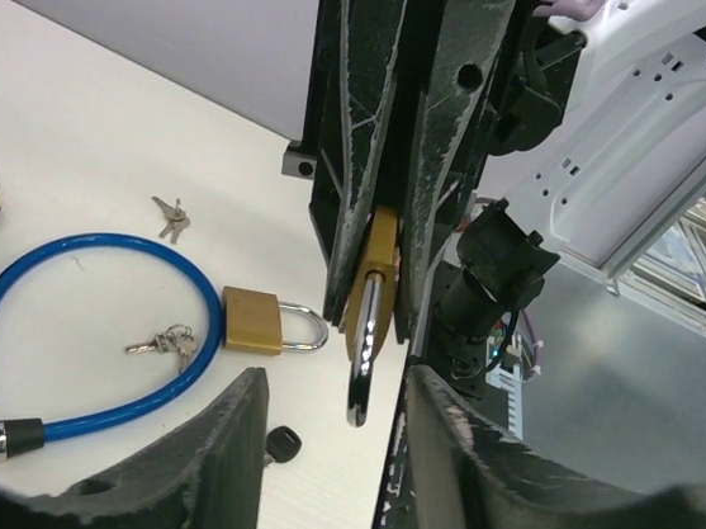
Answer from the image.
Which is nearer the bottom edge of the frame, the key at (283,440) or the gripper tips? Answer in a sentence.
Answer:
The key at (283,440) is nearer the bottom of the frame than the gripper tips.
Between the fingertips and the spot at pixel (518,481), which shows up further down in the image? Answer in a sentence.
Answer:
The spot at pixel (518,481) is further down in the image.
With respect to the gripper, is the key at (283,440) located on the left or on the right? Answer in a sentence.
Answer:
The key at (283,440) is positioned to the gripper's left.
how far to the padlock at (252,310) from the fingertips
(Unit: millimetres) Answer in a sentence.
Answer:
The padlock at (252,310) is located 351 millimetres from the end effector's fingertips.
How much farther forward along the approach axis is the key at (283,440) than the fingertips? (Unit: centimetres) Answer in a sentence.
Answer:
The approach-axis offset between the TCP and the key at (283,440) is 11.0 centimetres.
